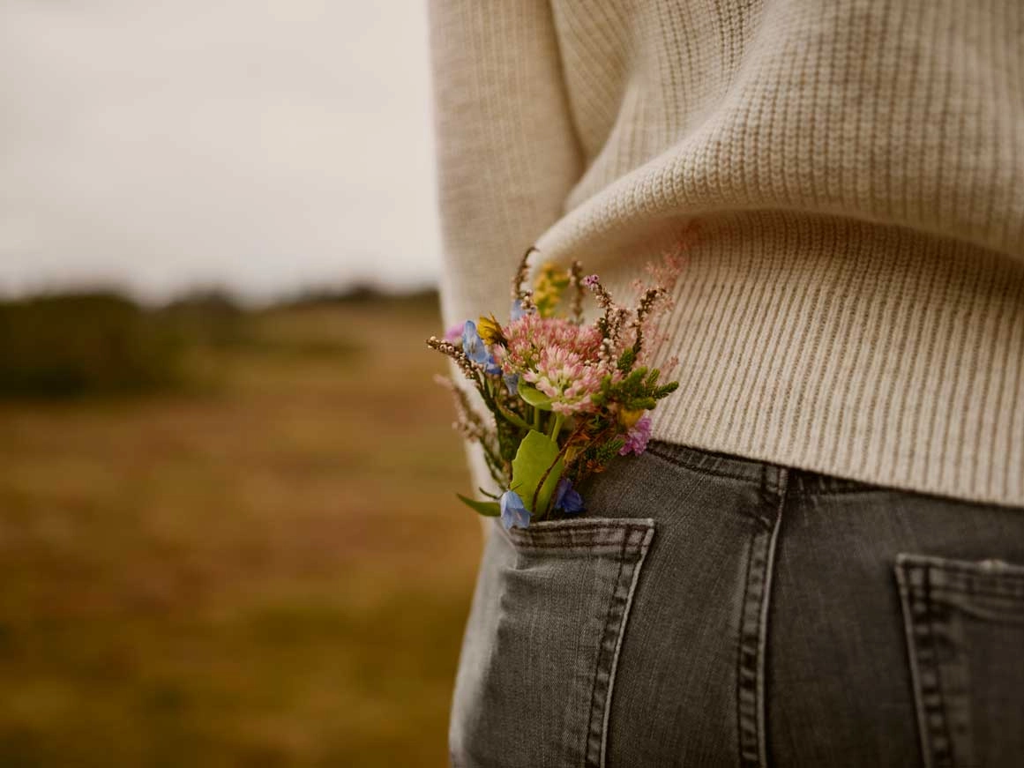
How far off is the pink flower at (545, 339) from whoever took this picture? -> About 50.3 centimeters.
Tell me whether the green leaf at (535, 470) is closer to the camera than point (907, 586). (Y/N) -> N.
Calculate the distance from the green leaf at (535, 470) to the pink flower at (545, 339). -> About 6.4 centimeters.
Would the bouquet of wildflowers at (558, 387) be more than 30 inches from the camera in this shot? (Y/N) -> N.
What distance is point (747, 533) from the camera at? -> About 44.8 centimeters.
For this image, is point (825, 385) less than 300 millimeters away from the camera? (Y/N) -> N.
